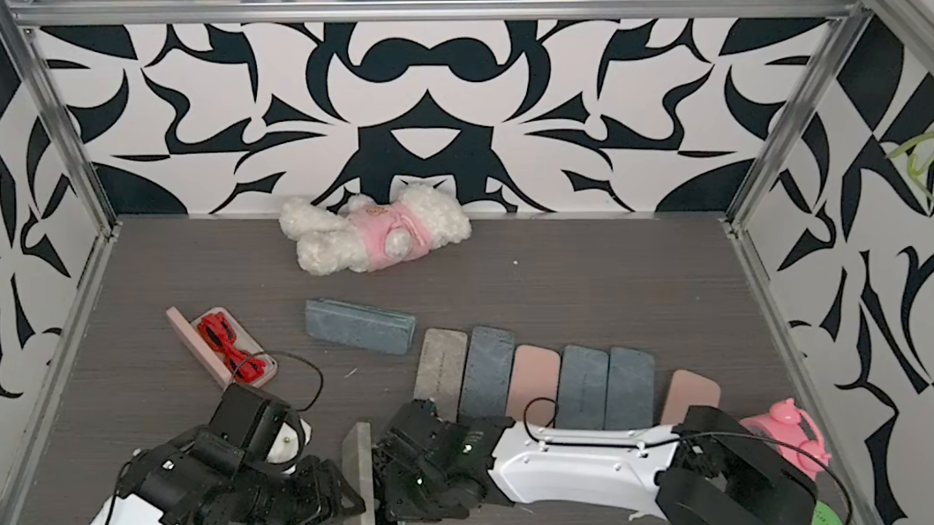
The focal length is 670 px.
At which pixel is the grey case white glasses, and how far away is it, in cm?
(490, 348), 101.2 cm
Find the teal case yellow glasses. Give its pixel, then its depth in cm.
(442, 362), 99.5 cm
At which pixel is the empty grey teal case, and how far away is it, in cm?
(348, 324), 99.9 cm
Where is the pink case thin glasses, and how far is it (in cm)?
(535, 368), 99.4 cm
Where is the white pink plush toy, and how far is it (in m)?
(357, 238), 1.071 m
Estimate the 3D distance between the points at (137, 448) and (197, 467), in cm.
5.6
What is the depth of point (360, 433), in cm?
86.3
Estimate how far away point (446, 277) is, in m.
1.16
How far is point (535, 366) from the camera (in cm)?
99.7
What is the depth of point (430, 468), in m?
0.69
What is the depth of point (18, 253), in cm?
101.1
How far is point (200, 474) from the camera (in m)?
0.58
